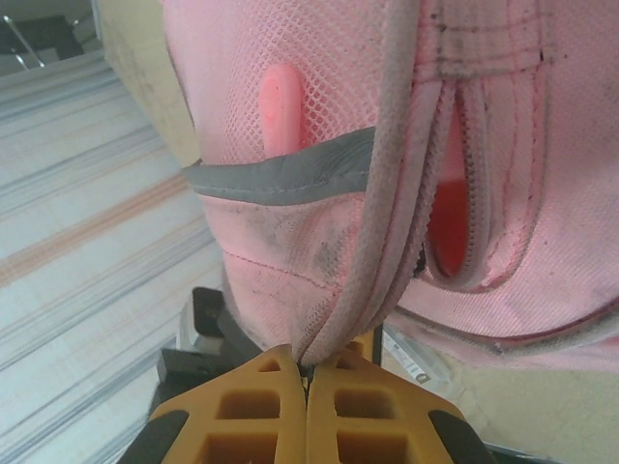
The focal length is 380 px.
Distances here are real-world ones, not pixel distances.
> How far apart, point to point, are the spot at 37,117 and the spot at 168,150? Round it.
19 centimetres
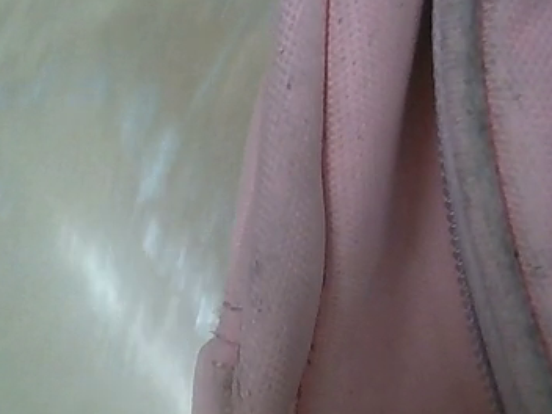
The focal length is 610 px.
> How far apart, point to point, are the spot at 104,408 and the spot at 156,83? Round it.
7 centimetres
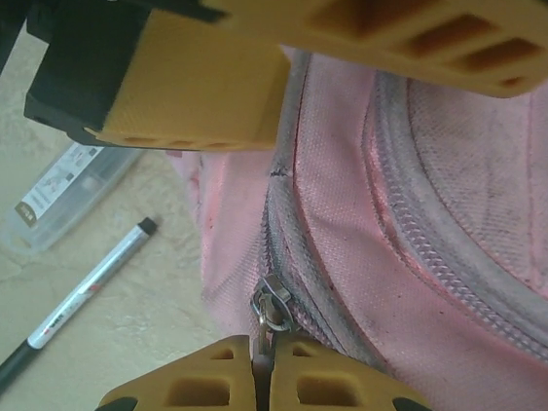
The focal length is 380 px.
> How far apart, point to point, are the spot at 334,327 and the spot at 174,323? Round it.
15 centimetres
